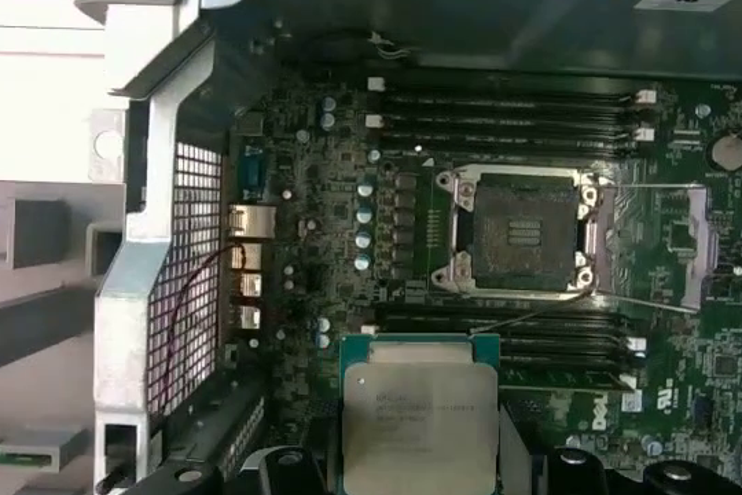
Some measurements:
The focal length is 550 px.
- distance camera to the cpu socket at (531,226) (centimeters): 31.2
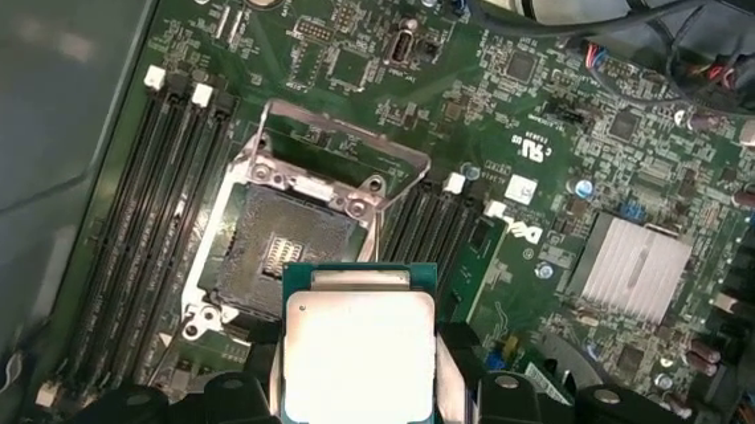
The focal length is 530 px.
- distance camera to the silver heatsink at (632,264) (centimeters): 24.5
